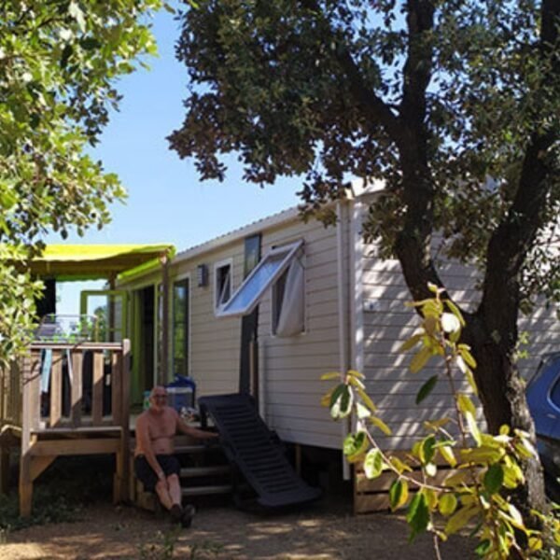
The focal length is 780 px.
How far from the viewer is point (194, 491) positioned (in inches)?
317

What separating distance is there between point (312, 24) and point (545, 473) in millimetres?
3940

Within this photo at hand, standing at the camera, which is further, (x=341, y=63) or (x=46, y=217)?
(x=341, y=63)

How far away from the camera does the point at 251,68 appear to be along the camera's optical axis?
19.7 feet

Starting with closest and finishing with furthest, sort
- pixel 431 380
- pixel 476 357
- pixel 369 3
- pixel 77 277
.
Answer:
pixel 431 380
pixel 476 357
pixel 369 3
pixel 77 277

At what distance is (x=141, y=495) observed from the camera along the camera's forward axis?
808cm

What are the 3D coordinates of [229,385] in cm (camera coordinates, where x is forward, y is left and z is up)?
(1077, 70, -144)

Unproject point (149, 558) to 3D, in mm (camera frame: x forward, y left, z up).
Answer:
(5891, 978, -2093)

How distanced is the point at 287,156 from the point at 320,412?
3.22 metres

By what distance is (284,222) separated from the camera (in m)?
9.51

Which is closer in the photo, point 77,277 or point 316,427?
point 316,427

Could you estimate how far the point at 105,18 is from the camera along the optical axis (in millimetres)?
3100

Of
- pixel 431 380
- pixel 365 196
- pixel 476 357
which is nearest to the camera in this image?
pixel 431 380

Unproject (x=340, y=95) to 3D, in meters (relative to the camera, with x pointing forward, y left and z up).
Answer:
(6.35, -0.49, 1.49)

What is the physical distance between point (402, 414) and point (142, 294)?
8.00 metres

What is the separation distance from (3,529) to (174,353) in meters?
5.91

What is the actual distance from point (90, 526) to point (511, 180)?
5.02 meters

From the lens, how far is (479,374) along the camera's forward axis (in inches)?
223

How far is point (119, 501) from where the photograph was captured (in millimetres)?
8445

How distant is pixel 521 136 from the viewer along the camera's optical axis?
5.90 m

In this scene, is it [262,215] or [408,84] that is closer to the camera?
[408,84]

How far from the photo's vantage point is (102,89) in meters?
4.06

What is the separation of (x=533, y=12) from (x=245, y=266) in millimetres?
5326
